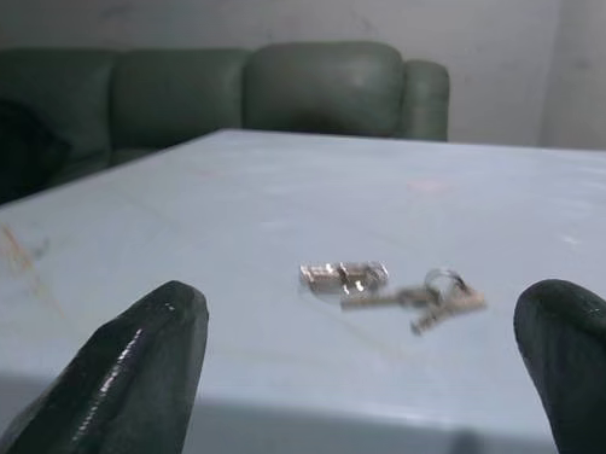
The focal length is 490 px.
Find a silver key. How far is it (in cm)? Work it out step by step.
Position in the image: (419, 297)
Edges: (344, 298), (441, 296)
Apparent span = √((441 − 344)² + (298 − 296)²) = 97 px
True span ≈ 5.2 cm
Distance from the camera = focal length × true span ÷ apparent span = 490 × 5.2 ÷ 97 = 26.3 cm
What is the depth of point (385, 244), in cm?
34.4
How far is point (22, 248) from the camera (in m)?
0.329
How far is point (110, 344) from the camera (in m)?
0.071
